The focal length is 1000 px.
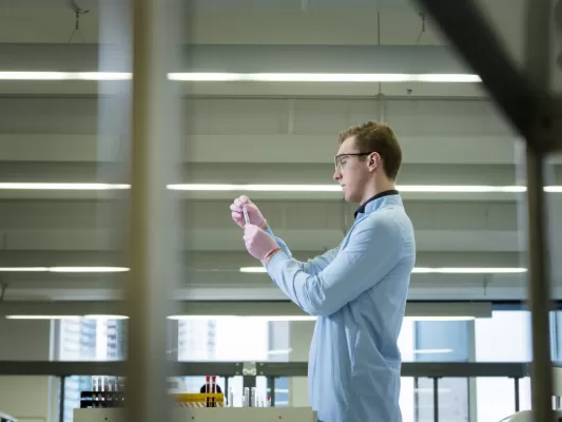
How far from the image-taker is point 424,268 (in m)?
11.3

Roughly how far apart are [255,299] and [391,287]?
13098mm

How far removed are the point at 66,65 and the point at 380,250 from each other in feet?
12.1

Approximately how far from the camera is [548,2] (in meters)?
0.99

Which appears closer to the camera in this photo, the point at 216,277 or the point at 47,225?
the point at 47,225

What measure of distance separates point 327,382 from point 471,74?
1.12m

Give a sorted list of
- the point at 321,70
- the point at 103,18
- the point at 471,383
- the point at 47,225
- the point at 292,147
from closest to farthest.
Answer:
the point at 103,18, the point at 321,70, the point at 292,147, the point at 47,225, the point at 471,383

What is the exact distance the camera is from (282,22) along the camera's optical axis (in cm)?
679

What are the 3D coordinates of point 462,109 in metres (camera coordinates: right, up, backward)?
(1.33, 0.75, -7.33)

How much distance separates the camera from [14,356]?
14910mm

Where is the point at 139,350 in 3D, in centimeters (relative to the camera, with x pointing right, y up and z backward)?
(-8, -8, -58)

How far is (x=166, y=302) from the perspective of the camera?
59cm

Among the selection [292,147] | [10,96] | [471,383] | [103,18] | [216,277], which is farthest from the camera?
[471,383]

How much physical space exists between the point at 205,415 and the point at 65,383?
1314 centimetres

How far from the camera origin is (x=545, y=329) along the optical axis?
77cm

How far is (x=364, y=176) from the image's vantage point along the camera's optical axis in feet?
7.20

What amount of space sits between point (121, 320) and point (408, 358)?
51.2 feet

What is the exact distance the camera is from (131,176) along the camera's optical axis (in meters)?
0.59

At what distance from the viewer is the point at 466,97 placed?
295 inches

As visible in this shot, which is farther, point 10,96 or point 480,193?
point 480,193

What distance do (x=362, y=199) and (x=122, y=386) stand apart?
168 centimetres

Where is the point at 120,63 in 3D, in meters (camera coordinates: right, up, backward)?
(-0.10, 0.09, -0.62)

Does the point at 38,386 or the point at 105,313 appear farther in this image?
the point at 38,386
